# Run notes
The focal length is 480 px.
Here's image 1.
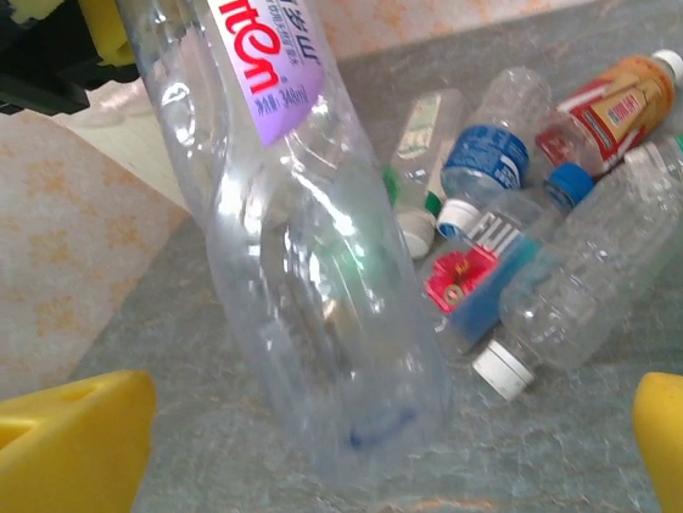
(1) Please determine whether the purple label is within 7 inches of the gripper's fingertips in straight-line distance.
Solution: yes
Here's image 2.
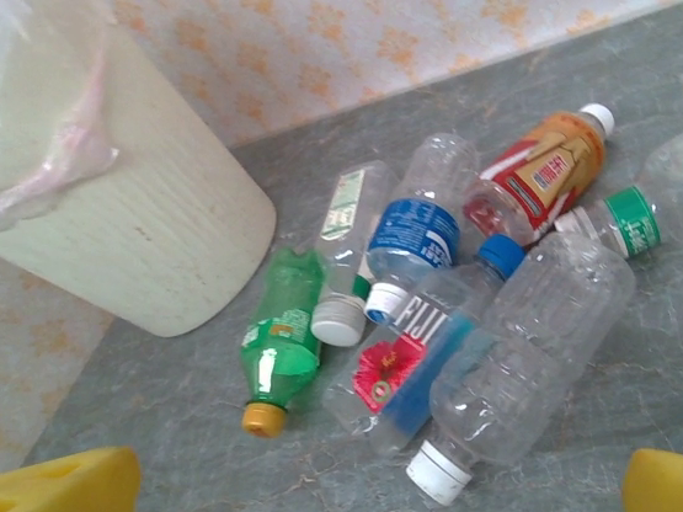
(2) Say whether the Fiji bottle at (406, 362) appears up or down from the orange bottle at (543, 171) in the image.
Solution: down
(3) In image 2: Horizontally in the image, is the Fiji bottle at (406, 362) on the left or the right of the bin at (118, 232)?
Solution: right
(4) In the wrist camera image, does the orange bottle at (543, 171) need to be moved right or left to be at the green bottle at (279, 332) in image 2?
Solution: left
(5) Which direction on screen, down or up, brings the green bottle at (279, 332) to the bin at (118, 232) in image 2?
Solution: up
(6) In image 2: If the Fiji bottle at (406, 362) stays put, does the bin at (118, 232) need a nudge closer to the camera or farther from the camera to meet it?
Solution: closer
